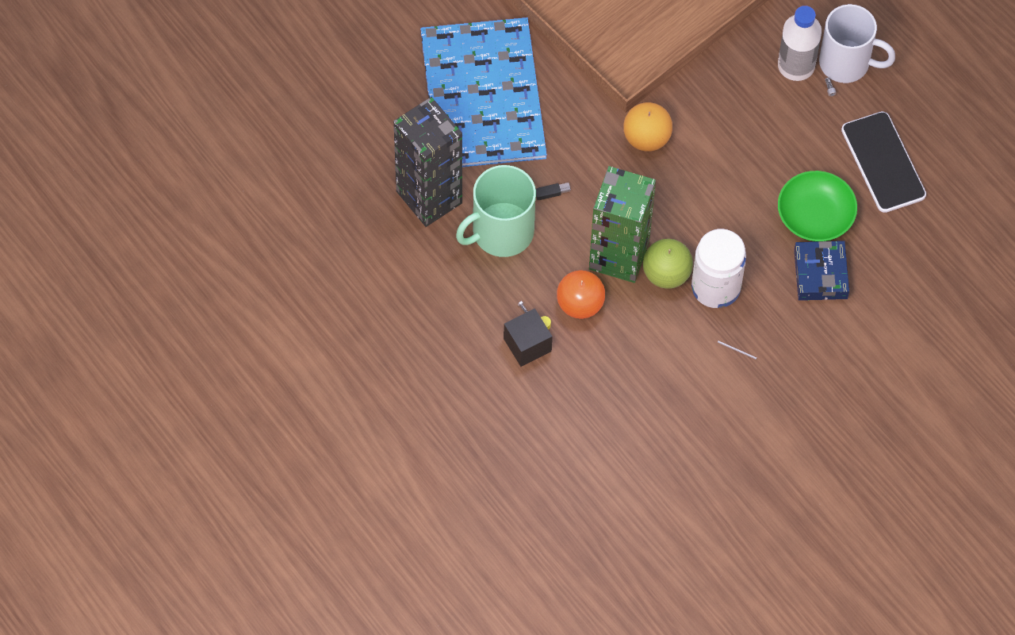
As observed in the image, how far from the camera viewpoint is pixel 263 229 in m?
4.912

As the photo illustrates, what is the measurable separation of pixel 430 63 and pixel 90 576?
37.10 inches

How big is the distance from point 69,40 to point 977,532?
60.49 inches

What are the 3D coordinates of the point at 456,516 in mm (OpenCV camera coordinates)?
(-72, 279, 4718)

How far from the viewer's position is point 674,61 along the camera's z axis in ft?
16.536

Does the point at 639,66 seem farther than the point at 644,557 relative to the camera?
Yes

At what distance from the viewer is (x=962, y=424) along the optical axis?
4789 mm

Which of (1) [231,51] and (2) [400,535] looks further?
(1) [231,51]

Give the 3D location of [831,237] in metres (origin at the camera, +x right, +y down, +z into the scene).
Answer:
(0.471, -0.116, 4.888)

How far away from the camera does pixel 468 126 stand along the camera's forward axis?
4.977 m

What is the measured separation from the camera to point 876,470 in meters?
4.756

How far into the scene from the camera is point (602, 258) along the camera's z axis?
484.4cm

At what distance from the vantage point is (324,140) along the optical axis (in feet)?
16.332

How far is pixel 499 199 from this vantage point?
16.144ft

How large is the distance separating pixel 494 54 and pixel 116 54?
566 mm

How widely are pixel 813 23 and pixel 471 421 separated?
0.780 meters
